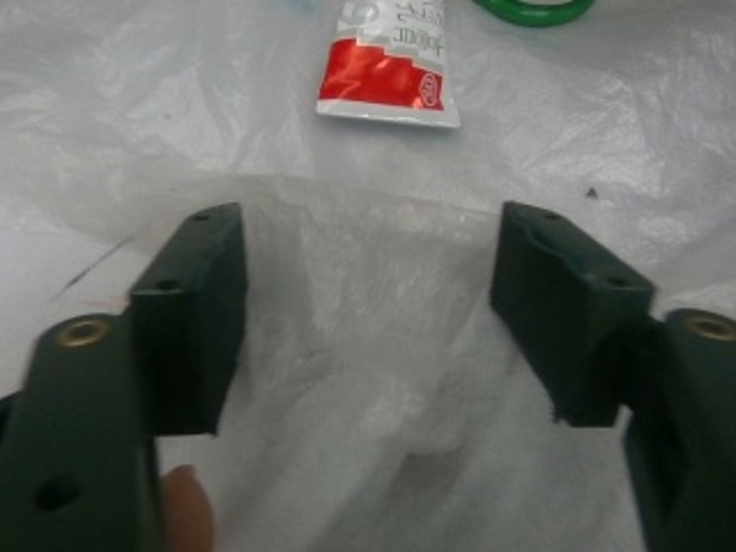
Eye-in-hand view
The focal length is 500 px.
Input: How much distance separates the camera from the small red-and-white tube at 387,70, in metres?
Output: about 0.117m
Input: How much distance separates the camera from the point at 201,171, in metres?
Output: about 0.114m
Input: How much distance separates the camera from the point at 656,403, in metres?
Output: about 0.066m
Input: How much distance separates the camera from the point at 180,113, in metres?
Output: about 0.119m
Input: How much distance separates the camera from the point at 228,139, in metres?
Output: about 0.117m
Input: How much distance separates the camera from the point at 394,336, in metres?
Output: about 0.102m
